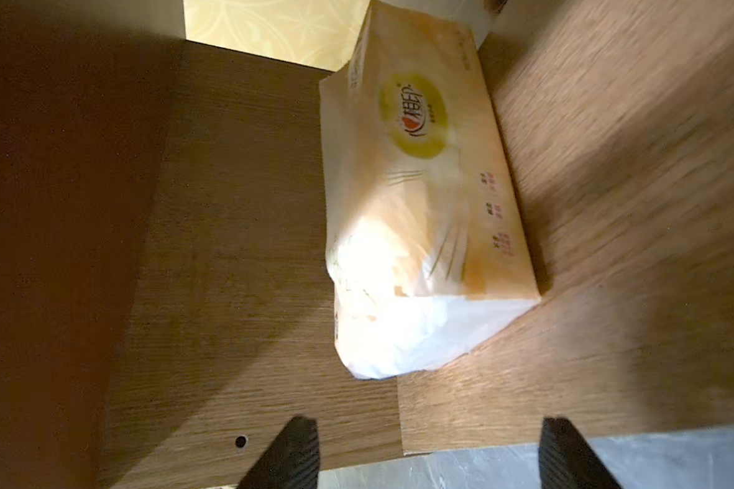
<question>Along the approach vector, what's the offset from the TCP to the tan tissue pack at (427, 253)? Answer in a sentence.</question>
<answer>Depth-wise, along the approach, the tan tissue pack at (427, 253) lies in front of the fingers by 45 millimeters.</answer>
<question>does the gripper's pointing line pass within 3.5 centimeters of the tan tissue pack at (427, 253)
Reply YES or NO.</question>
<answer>YES</answer>
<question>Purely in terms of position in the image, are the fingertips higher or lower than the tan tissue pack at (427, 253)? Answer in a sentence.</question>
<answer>The fingertips are lower in the image.</answer>
